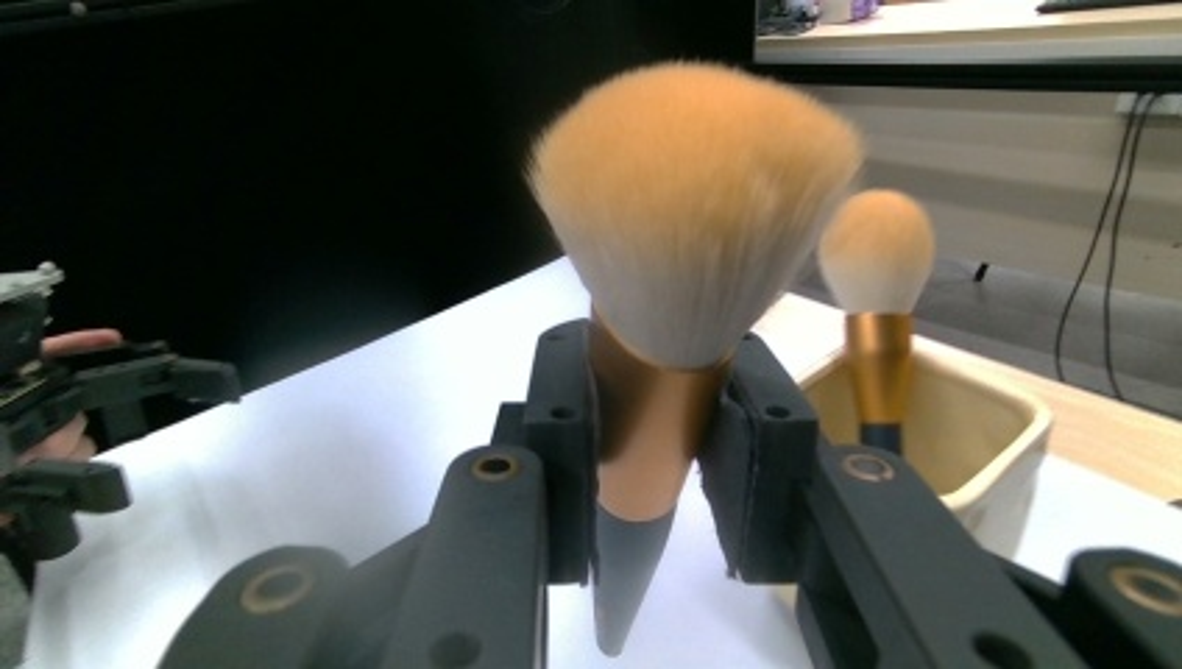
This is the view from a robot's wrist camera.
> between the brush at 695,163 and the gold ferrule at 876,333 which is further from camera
gold ferrule
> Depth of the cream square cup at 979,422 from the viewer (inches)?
9.5
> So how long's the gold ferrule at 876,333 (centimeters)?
4.3
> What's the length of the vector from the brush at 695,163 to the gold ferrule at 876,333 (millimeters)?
208
